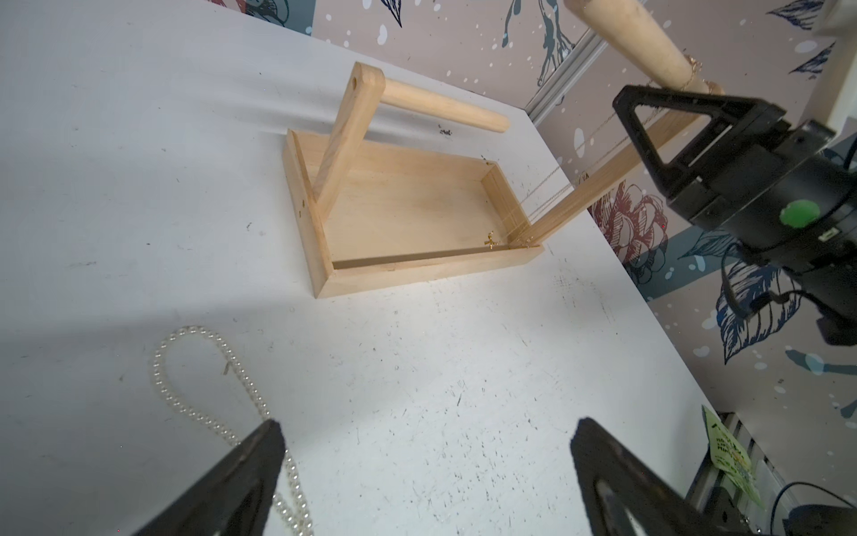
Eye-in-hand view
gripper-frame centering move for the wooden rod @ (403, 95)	Left: 1.5cm and up: 9.0cm.
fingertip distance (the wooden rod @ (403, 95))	18.5cm.
